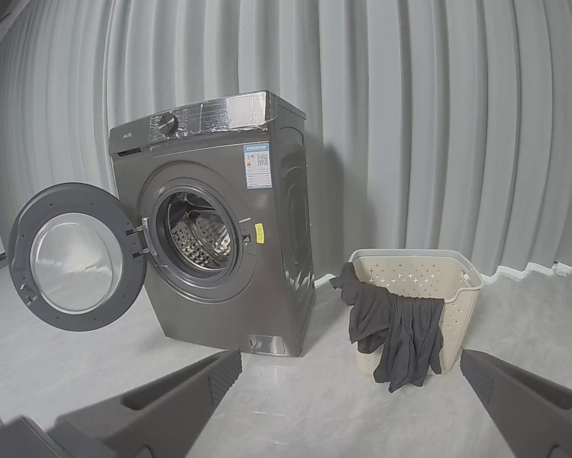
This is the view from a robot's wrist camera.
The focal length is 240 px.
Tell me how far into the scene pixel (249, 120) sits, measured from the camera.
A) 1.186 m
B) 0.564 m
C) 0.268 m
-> B)
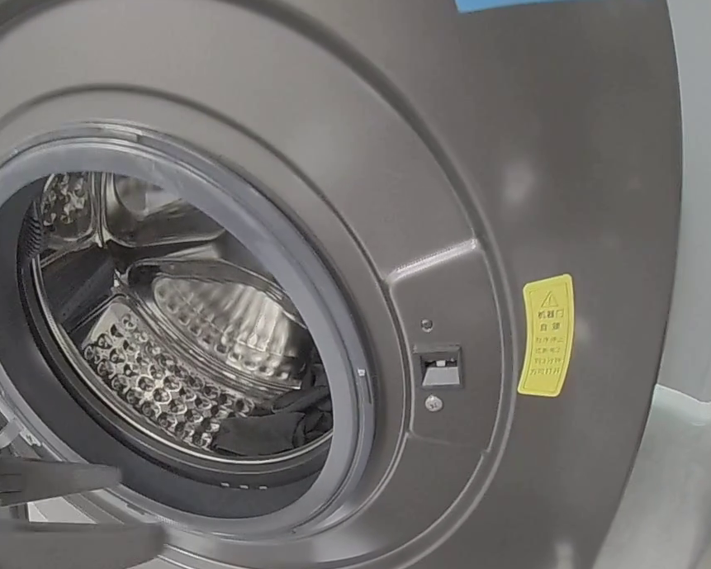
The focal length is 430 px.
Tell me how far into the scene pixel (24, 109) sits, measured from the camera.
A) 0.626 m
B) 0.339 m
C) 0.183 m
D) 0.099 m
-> C)
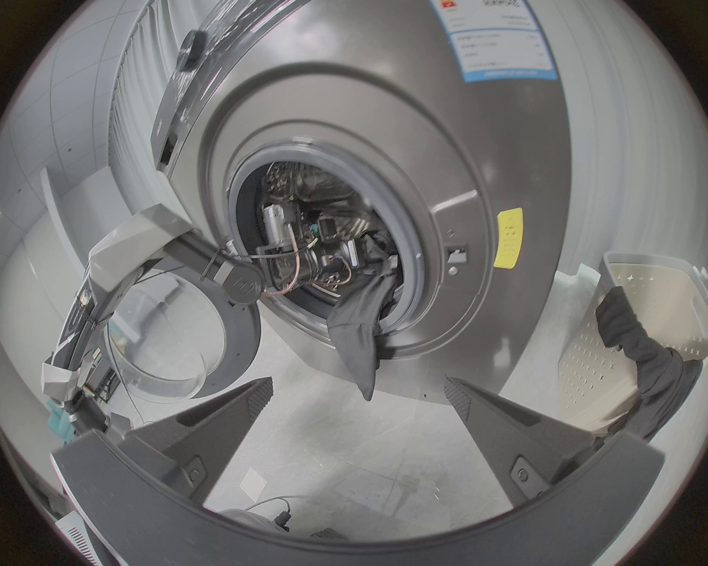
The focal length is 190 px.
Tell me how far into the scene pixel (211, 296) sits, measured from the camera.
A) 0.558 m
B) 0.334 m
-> B)
